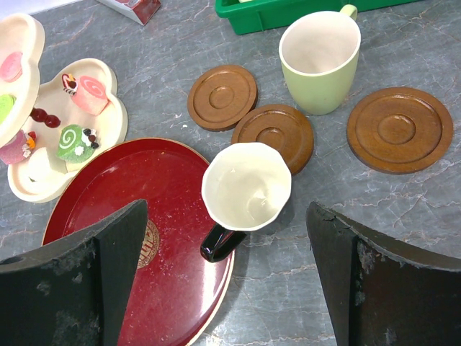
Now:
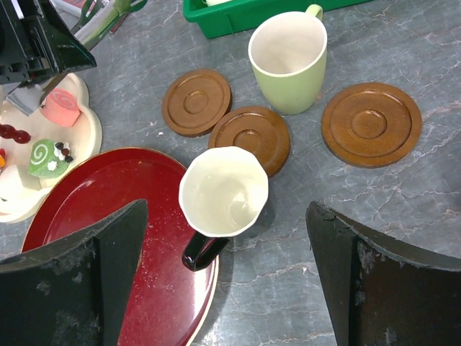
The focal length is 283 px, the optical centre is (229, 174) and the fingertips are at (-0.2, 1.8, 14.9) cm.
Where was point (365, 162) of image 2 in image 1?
[390, 168]
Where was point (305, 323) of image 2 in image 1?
[316, 324]
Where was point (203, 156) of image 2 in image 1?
[227, 150]
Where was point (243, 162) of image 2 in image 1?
[266, 158]
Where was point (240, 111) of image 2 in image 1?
[265, 108]
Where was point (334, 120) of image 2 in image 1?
[360, 123]
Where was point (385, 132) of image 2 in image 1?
[413, 138]
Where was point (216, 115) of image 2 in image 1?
[241, 111]
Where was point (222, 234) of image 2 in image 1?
[241, 228]
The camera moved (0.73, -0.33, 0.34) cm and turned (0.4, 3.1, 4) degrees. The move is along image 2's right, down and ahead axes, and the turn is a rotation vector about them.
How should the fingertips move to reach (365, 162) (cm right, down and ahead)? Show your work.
Same point in image 1: (390, 168)
Lens distortion: small
Corrected for the turn = (390, 168) rotated by (-0.4, -3.1, -4) degrees = (370, 160)
Parallax in x = 370 − 365 = 5 px, too small to triangulate
Depth ≈ 32.6 cm
Right of the camera ≈ 15.8 cm
Down from the camera ≈ -1.3 cm
From the fingertips = (right, down, depth) − fingertips = (15.8, -1.3, 32.6) − (-0.2, 1.8, 14.9) = (16.0, -3.1, 17.7) cm
Between the fingers? no
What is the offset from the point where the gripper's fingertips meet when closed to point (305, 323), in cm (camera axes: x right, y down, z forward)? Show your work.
Same point in image 1: (316, 324)
Lens distortion: small
Corrected for the turn = (316, 324) rotated by (-0.4, -3.1, -4) degrees = (310, 318)
Parallax in x = 310 − 305 = 5 px, too small to triangulate
Depth ≈ 30.2 cm
Right of the camera ≈ 8.2 cm
Down from the camera ≈ 16.1 cm
From the fingertips = (right, down, depth) − fingertips = (8.2, 16.1, 30.2) − (-0.2, 1.8, 14.9) = (8.4, 14.3, 15.3) cm
Between the fingers? no
